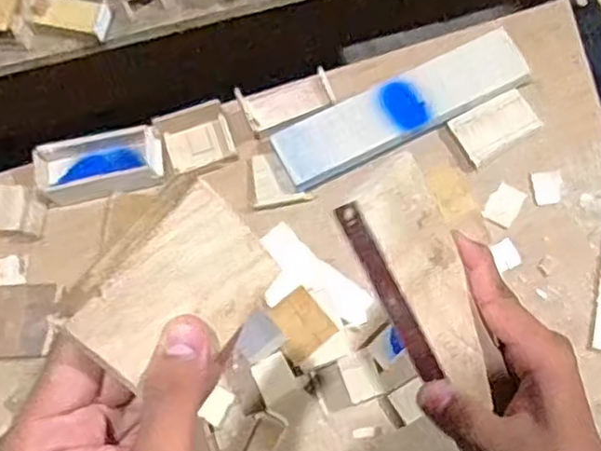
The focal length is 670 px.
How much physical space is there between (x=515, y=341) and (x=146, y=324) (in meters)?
0.188

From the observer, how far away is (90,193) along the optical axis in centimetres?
82.6

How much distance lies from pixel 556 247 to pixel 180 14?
53.3 centimetres

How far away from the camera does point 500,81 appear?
0.798m

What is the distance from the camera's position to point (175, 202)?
26.7cm

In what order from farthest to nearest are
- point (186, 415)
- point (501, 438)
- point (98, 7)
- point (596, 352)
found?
point (98, 7), point (596, 352), point (501, 438), point (186, 415)

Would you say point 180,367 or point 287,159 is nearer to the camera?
point 180,367

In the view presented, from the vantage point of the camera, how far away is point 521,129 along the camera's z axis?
0.787 metres

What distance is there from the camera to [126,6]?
86.6 centimetres

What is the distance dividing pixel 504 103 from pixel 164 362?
644 millimetres

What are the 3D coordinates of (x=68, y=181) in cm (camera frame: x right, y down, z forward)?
(-25.7, -4.5, 82.1)

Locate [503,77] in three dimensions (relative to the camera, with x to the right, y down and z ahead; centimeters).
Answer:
(24.4, -17.5, 79.8)

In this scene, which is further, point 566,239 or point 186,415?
point 566,239

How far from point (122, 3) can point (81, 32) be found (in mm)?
62

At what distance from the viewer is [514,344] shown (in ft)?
1.108

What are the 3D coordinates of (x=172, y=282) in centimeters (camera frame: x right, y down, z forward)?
(-4.7, 2.3, 26.4)

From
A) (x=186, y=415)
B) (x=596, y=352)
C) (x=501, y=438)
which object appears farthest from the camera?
(x=596, y=352)

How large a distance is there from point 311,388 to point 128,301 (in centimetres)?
49.3

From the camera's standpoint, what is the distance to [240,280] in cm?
28.5

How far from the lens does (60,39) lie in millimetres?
883

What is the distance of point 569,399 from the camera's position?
332 millimetres

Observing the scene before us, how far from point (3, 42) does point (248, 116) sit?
1.007 feet

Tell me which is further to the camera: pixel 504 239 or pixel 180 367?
pixel 504 239
